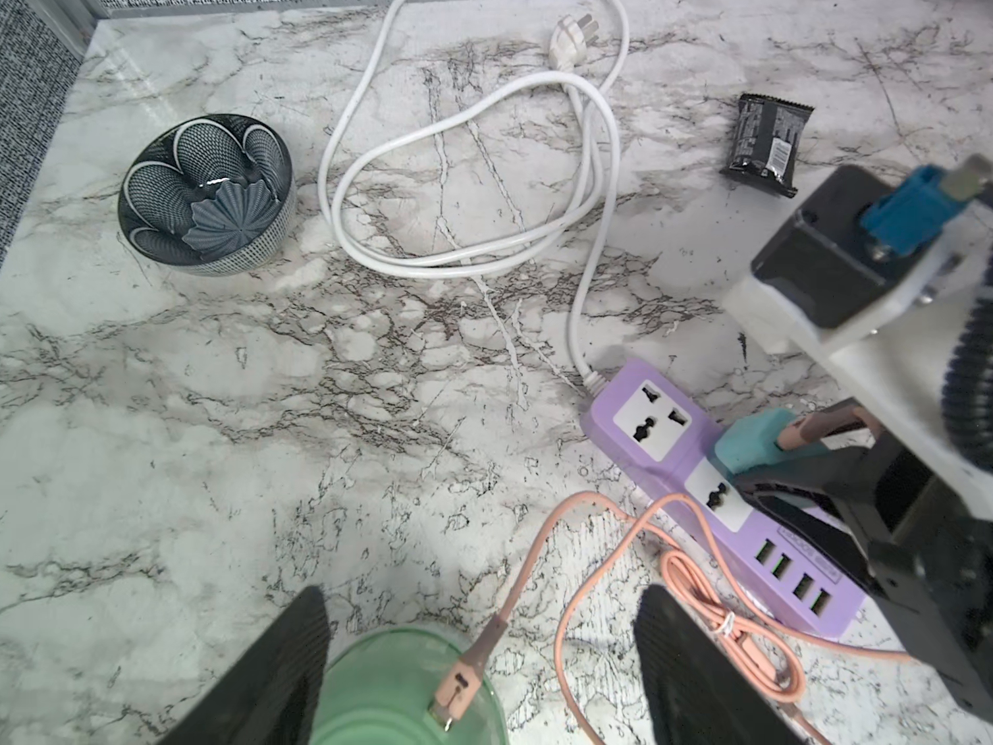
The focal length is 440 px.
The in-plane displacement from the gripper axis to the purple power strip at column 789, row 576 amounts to 16cm right and 11cm down.
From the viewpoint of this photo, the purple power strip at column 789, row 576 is 23cm away.
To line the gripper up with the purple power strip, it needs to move 16cm right.
